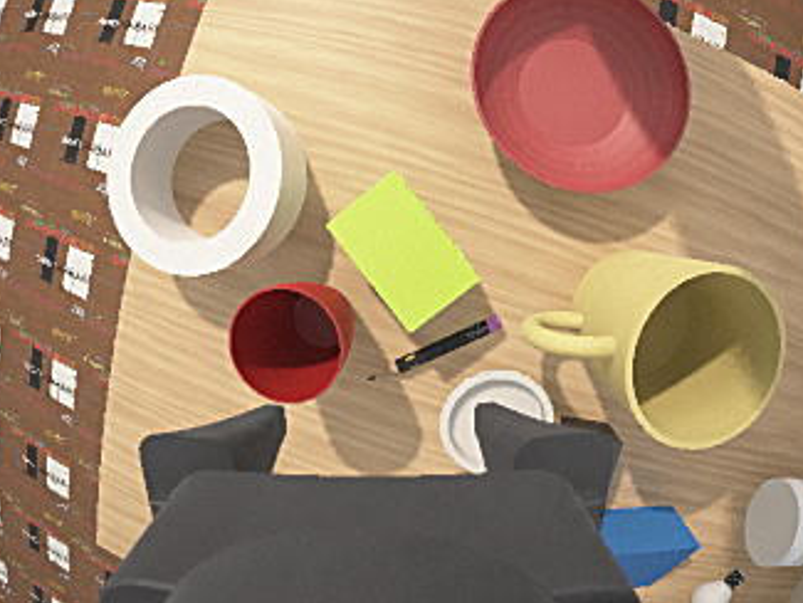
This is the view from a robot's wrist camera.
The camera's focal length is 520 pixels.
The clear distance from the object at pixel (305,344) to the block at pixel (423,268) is 17 mm.
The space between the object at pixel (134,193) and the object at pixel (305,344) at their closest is 25 mm.
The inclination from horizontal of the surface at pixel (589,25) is 32 degrees.
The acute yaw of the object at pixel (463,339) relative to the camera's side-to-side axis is 26 degrees.
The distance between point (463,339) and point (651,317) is 115 mm.
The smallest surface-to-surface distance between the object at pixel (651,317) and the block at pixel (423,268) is 30 mm.
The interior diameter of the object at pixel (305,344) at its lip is 53 mm.
